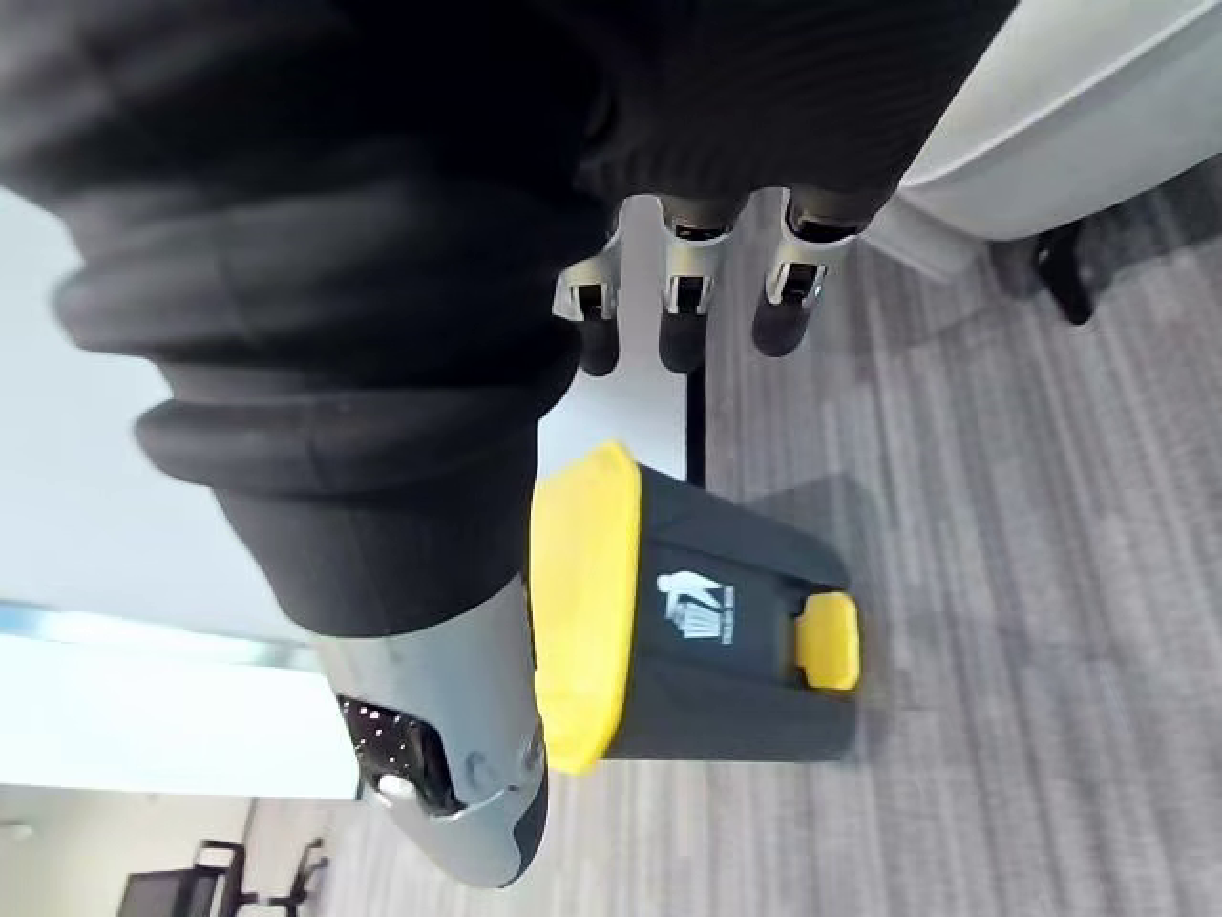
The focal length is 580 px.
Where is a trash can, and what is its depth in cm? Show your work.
Location: (697, 621)
Edges: (687, 483), (701, 756)
Size in pixels = √((701 − 687)² + (756 − 483)²) = 273 px
Actual size ≈ 29.7 cm
Depth = focal length × actual size ÷ size in pixels = 580 × 29.7 ÷ 273 = 63.1 cm
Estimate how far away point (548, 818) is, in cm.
117.7
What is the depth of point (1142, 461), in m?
0.523
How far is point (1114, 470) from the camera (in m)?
0.542
